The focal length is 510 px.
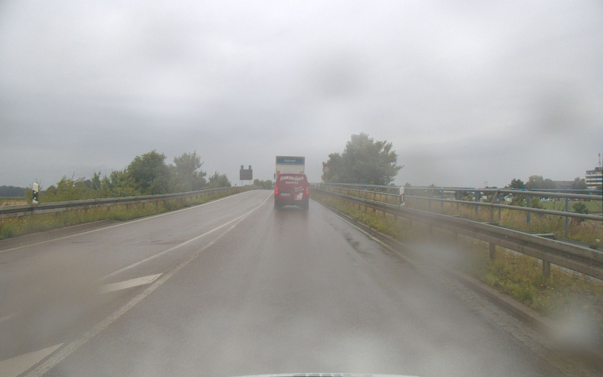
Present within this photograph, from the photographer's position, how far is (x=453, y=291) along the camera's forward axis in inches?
285

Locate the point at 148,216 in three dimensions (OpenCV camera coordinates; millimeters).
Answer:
(-6917, 1295, 22181)

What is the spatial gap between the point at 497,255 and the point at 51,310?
23.5 ft

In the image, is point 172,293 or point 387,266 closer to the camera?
point 172,293

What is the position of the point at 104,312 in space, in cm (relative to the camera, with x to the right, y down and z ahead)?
(-240, 144, 604)

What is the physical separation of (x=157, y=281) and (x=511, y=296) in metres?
5.15

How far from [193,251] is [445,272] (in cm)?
541

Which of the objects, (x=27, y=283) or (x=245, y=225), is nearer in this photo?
(x=27, y=283)

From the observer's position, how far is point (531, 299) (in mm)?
6269

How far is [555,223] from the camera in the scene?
14.7 m

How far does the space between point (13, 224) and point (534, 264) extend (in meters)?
12.7

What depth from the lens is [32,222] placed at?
14566 millimetres

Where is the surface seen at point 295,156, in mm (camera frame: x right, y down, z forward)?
(-994, -2376, 44052)

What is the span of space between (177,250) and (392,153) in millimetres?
45539

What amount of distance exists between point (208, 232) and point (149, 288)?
754 cm

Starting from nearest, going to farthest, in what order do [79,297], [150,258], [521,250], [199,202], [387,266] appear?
[79,297], [521,250], [387,266], [150,258], [199,202]

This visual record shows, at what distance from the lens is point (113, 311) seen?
606 centimetres

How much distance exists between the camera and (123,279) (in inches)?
317

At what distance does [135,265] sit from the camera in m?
9.39

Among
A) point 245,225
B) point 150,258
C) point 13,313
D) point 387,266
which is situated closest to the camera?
point 13,313

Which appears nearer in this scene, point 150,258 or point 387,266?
point 387,266

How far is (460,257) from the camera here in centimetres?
912

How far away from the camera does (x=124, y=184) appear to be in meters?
35.6
